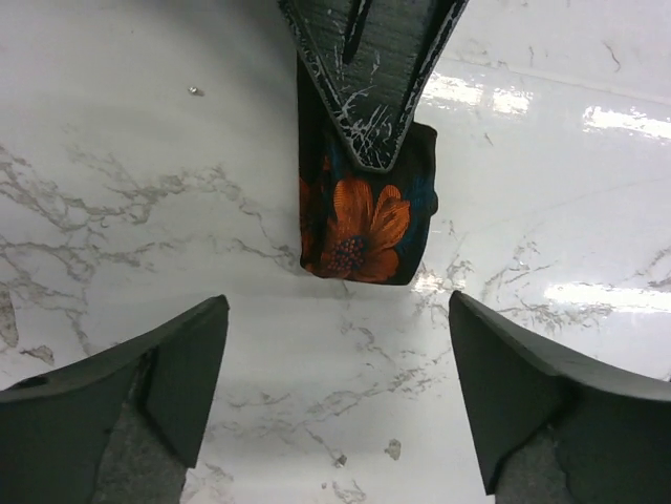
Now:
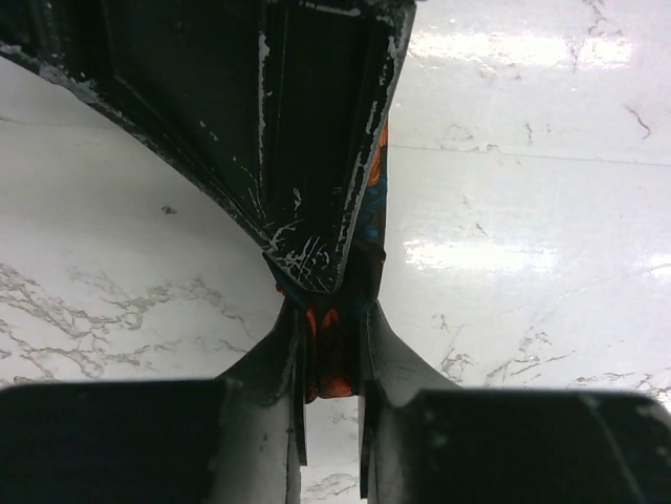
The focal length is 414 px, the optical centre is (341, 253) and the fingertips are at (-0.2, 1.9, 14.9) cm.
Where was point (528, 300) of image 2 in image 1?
[523, 211]
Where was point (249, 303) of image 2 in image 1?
[269, 199]
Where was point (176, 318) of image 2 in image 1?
[189, 212]
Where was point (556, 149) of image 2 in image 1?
[551, 72]
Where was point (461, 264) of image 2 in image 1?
[470, 171]
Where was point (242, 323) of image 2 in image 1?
[259, 221]
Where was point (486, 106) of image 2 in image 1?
[499, 26]
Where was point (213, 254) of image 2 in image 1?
[238, 144]
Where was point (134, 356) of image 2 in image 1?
[135, 255]
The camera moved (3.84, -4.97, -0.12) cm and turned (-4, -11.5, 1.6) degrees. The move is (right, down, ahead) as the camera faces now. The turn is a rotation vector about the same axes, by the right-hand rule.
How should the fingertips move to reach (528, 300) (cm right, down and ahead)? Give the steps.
Match in image 1: (523, 211)
Lens distortion: small
Corrected for the turn = (523, 211) rotated by (4, 11.5, -1.6) degrees = (634, 167)
Shift in y = 167 - 300 = -133 px
Pixels from centre = 167 - 253 = -86 px
Depth = (focal length * move down - pixels from centre * move ahead) / shift = (414 * (-4.97) - (-86) * (-0.12)) / (-133) = (-2057.58 - 10.32) / (-133) = -2067.9 / (-133) = 15.5 cm
Right of the camera = (x - centre x) * depth / focal length = (528 - 341) * 15.5 / 414 = 7.0 cm
Down from the camera = (y - centre y) * depth / focal length = (300 - 253) * 15.5 / 414 = 1.8 cm
Offset = (right, down, depth) - fingertips = (7.0, 1.8, 15.5) - (-0.2, 1.9, 14.9) = (7.2, -0.1, 0.6) cm
If I closed now, would that point be between the fingertips? no
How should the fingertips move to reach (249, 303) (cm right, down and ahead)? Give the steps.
Match in image 1: (269, 199)
Lens distortion: small
Corrected for the turn = (269, 199) rotated by (4, 11.5, -1.6) degrees = (351, 171)
Shift in y = 171 - 303 = -132 px
Pixels from centre = 171 - 253 = -82 px
Depth = (focal length * move down - pixels from centre * move ahead) / shift = (414 * (-4.97) - (-82) * (-0.12)) / (-132) = (-2057.58 - 9.84) / (-132) = -2067.42 / (-132) = 15.7 cm
Right of the camera = (x - centre x) * depth / focal length = (249 - 341) * 15.7 / 414 = -3.5 cm
Down from the camera = (y - centre y) * depth / focal length = (303 - 253) * 15.7 / 414 = 1.9 cm
Offset = (right, down, depth) - fingertips = (-3.5, 1.9, 15.7) - (-0.2, 1.9, 14.9) = (-3.3, 0.0, 0.8) cm
If I closed now, would that point be between the fingertips? maybe
